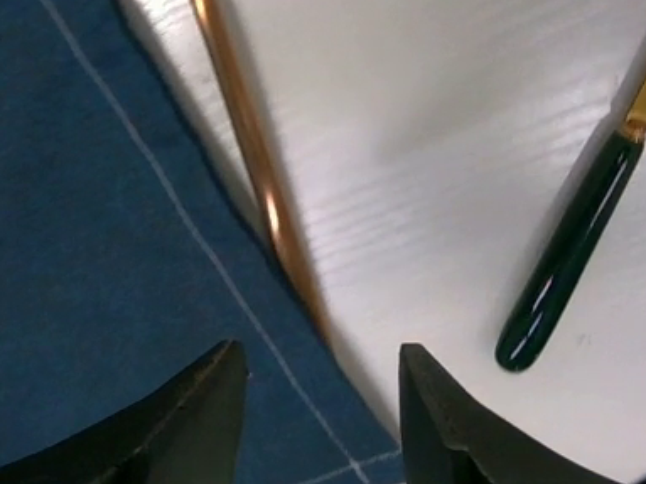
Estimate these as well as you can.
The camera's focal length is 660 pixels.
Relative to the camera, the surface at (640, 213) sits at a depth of 19.1 cm.
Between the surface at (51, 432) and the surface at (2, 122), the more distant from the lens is the surface at (51, 432).
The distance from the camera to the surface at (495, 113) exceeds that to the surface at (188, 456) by 8.2 cm.
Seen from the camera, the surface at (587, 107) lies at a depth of 17.7 cm.
